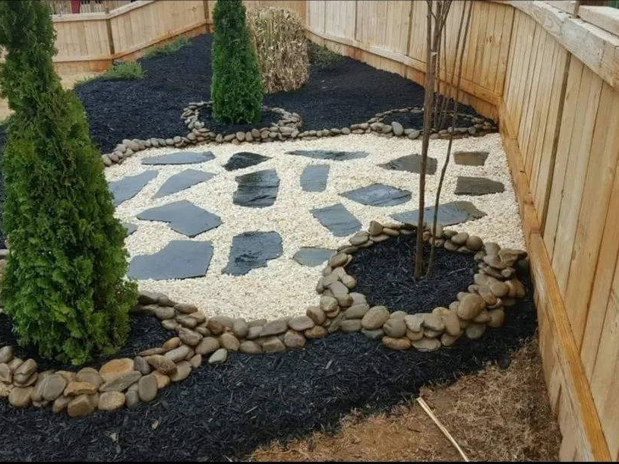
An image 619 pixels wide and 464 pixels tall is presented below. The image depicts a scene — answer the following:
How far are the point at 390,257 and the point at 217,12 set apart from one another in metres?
4.47

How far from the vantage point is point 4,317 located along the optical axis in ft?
9.68

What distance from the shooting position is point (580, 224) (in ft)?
7.98

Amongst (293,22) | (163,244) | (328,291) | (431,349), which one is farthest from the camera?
(293,22)

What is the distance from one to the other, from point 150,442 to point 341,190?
3.25 meters

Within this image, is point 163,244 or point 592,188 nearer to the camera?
point 592,188

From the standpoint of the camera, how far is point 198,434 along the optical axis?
238 centimetres

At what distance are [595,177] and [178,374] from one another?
2.07 metres

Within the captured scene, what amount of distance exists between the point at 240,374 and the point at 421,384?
90 cm

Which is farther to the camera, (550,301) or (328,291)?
(328,291)

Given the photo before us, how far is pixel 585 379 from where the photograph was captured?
6.86 ft

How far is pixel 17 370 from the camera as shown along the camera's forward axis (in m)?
2.53

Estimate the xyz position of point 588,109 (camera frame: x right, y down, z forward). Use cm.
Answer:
(126, -55, 251)

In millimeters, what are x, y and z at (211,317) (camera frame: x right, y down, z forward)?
(-589, 510, 3265)

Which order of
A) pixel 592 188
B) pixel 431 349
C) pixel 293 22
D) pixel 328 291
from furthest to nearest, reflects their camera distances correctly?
pixel 293 22, pixel 328 291, pixel 431 349, pixel 592 188

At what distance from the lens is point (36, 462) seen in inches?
86.7

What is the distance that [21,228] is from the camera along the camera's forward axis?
2.48 metres

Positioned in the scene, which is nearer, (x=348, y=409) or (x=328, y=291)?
(x=348, y=409)

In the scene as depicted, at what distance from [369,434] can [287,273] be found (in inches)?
59.0

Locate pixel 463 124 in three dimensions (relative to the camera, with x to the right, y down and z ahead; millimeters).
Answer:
(1839, -1289, 6610)

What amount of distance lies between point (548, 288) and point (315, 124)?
15.6 ft

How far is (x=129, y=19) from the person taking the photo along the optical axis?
11.9 m

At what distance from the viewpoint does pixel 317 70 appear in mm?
10402
